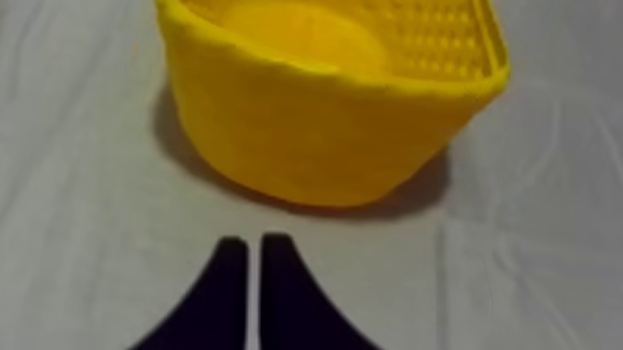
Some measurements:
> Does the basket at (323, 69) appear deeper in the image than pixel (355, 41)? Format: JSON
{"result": false}
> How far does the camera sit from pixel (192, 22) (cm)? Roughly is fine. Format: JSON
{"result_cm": 25}
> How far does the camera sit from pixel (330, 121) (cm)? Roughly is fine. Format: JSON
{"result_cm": 27}
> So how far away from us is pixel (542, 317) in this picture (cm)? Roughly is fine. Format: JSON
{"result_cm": 33}
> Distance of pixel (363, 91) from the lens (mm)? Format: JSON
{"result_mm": 253}
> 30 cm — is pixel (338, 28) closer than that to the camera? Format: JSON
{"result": false}
